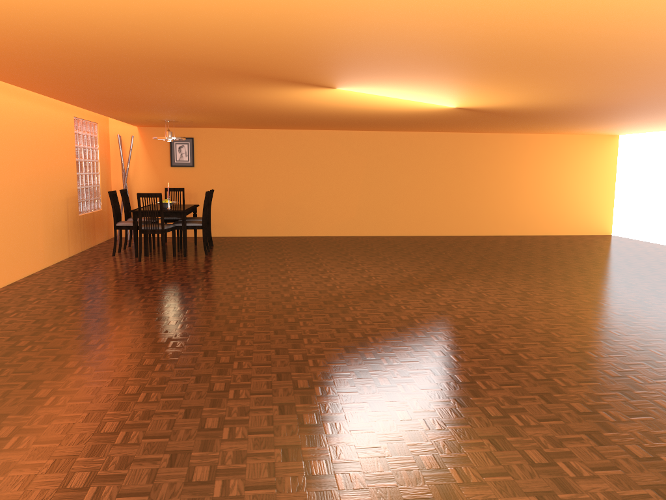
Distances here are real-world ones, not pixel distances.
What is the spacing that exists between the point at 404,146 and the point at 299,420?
7.48 m

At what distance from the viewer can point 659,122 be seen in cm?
732

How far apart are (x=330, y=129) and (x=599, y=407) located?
700cm

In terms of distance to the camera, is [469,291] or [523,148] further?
[523,148]

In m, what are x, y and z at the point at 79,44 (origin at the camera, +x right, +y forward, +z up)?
(-1.32, 3.00, 1.07)

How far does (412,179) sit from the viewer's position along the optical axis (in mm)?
9542

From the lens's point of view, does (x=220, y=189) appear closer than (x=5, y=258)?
No

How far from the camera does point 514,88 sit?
14.6ft

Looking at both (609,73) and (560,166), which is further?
(560,166)

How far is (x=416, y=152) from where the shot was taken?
950 cm

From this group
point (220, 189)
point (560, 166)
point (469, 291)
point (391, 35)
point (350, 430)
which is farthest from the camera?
point (560, 166)

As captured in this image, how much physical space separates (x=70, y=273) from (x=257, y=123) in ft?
10.9

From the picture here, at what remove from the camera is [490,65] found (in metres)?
3.48

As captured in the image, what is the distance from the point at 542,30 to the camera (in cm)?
260

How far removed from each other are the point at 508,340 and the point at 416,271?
2574 millimetres

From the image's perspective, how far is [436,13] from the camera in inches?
92.1

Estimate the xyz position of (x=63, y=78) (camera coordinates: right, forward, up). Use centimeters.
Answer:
(-194, 414, 123)

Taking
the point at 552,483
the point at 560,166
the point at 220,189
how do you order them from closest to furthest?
the point at 552,483
the point at 220,189
the point at 560,166

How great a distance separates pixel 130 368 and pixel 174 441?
3.16 feet

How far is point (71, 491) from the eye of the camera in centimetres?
194

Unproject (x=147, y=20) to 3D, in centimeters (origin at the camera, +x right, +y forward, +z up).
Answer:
(-80, 250, 99)

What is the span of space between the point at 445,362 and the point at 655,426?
110 cm

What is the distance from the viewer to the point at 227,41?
2.91m
